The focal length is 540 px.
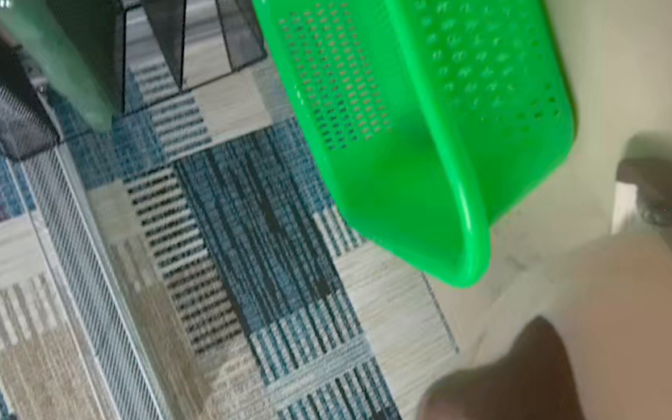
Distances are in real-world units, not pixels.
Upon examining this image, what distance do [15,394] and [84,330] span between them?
0.096 m

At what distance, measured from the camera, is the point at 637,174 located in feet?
0.836

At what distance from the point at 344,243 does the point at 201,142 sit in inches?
9.51

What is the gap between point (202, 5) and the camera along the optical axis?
0.794 meters

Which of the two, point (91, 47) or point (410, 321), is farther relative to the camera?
point (410, 321)

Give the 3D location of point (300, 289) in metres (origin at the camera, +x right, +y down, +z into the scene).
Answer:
(-0.040, 0.106, 0.834)

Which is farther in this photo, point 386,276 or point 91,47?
point 386,276

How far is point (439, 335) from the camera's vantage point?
82.9cm

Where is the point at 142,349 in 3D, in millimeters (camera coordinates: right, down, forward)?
(-222, 159, 776)

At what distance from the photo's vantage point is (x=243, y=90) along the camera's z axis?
0.886 meters

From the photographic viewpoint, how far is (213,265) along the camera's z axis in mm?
837

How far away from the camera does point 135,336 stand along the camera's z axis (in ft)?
2.556

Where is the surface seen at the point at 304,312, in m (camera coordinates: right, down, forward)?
(-0.034, 0.135, 0.829)

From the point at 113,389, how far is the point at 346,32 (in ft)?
1.647

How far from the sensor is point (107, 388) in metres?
0.778

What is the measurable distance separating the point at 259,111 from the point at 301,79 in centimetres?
31.3

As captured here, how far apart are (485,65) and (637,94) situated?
7.6cm

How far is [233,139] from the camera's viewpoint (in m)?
0.870

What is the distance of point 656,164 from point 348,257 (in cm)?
62.6

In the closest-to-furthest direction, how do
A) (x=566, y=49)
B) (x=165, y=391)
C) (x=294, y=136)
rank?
(x=566, y=49) < (x=165, y=391) < (x=294, y=136)

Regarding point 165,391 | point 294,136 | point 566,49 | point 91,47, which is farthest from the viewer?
point 294,136

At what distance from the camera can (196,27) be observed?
0.814 metres
